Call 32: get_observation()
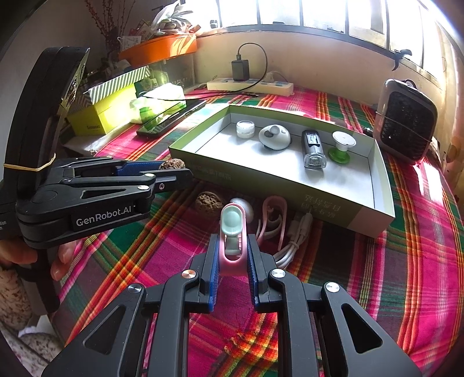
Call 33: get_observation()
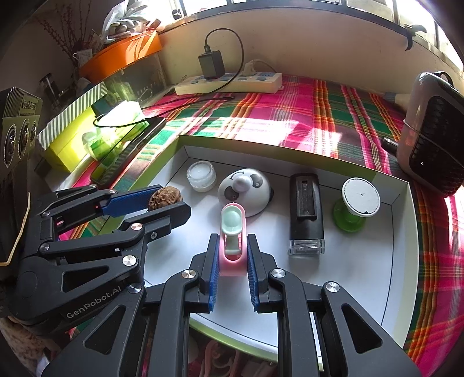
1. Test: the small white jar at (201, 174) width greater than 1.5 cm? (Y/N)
Y
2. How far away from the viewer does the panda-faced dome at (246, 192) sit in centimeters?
Close to 14.3 cm.
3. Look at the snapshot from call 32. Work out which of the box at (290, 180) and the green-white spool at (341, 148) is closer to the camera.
The box is in front.
